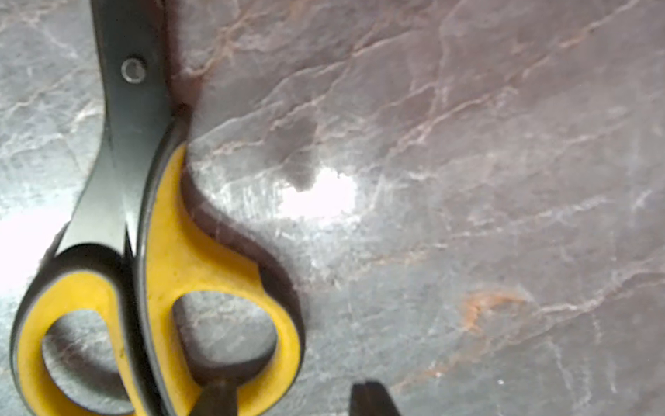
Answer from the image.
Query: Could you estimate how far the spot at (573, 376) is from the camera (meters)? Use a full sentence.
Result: The spot at (573, 376) has a depth from the camera of 0.173 meters.
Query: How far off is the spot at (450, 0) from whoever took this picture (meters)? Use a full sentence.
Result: The camera sees the spot at (450, 0) at a depth of 0.107 meters.
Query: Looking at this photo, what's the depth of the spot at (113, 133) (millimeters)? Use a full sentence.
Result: Along the camera's viewing axis, the spot at (113, 133) is 106 millimeters out.
